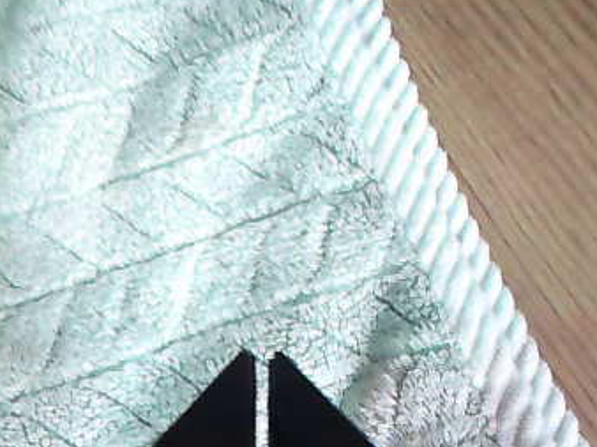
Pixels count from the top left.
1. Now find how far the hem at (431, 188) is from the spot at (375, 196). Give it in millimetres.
~13 millimetres
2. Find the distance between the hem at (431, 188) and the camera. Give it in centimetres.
~19.2 centimetres
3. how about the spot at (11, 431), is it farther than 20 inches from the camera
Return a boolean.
false
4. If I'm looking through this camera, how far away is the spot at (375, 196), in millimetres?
~192 millimetres
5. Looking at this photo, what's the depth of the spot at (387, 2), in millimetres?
~204 millimetres
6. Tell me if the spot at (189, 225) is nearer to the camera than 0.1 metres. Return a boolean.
false
